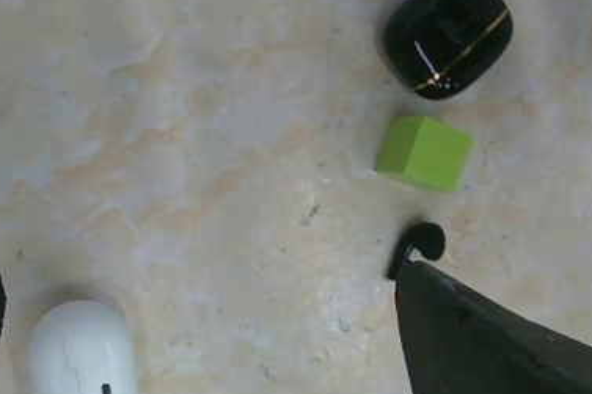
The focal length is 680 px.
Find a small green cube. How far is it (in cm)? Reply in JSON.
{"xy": [426, 145], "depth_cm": 27.2}
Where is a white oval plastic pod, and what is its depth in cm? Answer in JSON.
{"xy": [84, 371], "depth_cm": 24.9}
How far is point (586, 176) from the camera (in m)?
0.319
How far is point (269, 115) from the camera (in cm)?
28.4
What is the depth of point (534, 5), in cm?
30.8
